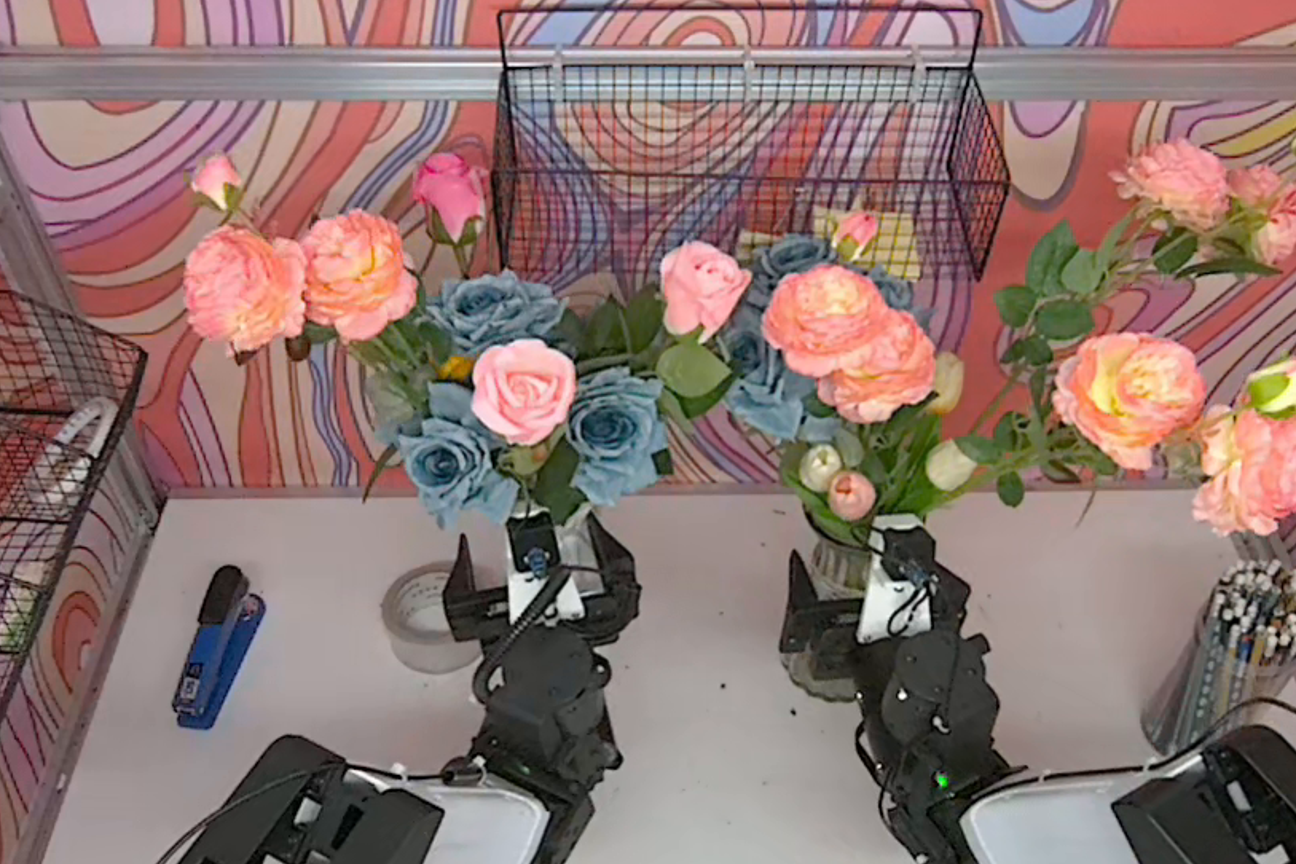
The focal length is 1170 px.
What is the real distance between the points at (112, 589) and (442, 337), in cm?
63.7
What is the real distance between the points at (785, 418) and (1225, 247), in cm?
34.5
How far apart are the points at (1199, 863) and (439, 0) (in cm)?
79.9
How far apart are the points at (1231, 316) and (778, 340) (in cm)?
61.3
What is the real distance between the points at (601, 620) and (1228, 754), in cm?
42.6
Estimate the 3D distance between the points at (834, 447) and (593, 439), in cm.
19.4
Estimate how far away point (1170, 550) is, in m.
1.190
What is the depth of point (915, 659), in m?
0.752
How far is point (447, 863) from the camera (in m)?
0.633
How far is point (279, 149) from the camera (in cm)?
97.9
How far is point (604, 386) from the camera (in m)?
0.745
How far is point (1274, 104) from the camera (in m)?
0.960
